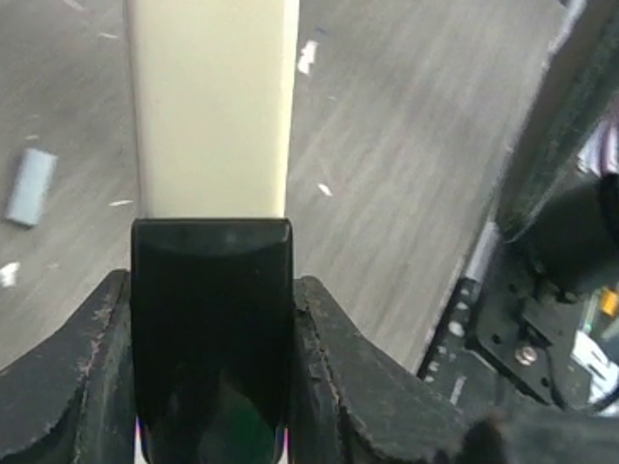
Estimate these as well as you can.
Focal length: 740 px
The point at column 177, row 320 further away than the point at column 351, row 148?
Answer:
no
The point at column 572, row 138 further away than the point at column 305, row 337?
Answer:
yes
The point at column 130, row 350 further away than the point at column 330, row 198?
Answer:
no
